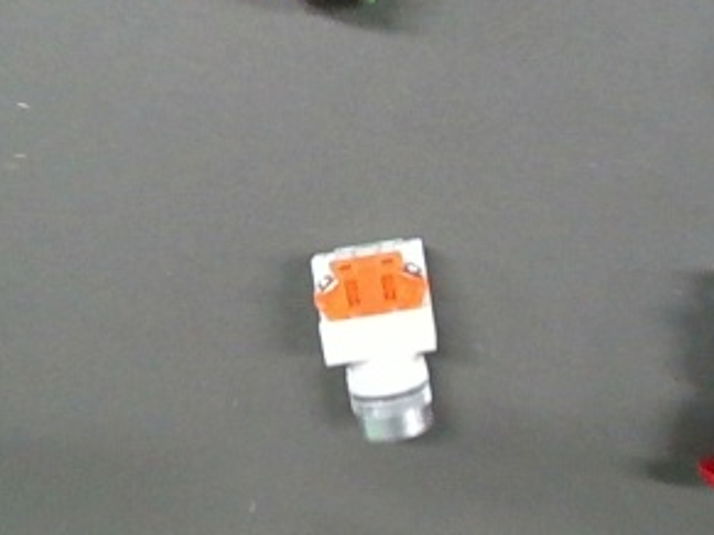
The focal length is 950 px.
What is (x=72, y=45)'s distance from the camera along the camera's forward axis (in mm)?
324

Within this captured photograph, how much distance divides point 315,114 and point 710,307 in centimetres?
15.2

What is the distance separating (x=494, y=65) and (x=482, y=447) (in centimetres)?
13.5

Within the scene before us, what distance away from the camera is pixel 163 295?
337 mm

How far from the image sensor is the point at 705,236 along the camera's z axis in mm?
323

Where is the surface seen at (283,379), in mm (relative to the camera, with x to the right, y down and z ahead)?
(-26, 40, 340)

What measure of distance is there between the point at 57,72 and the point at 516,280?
17.2cm

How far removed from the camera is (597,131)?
320 millimetres

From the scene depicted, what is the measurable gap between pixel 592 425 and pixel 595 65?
126mm

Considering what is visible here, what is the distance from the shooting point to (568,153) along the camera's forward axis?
321mm

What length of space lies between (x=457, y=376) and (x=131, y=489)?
127mm

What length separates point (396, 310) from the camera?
305 mm

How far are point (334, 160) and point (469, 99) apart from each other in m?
0.05

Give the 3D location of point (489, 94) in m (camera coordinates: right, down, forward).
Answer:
(0.045, -0.058, 0.320)

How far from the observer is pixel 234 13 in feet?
1.05

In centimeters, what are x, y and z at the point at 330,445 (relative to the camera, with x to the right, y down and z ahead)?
(-0.9, 6.4, 34.4)

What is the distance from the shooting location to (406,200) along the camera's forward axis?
12.89 inches

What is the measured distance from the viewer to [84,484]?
35.1cm
